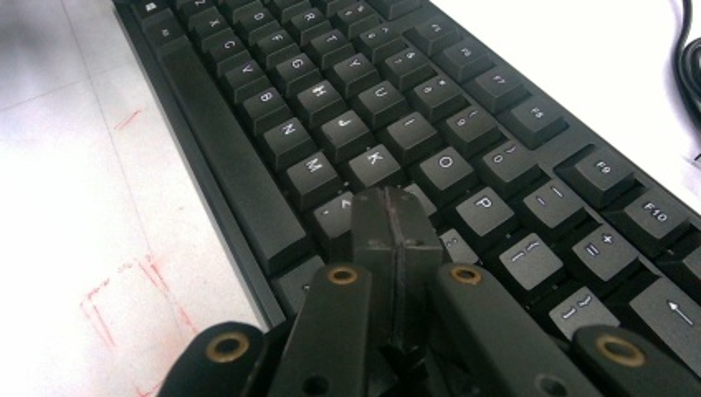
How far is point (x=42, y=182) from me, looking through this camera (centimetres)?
Approximately 14.8 cm.
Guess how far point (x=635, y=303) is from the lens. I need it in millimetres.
Approximately 95 mm.
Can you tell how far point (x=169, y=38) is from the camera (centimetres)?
Approximately 16.2 cm.
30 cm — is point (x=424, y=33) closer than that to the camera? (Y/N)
Y.
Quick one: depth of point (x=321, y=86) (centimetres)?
Approximately 14.0 cm.
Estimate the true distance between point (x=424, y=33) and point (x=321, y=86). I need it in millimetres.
Approximately 50 mm.
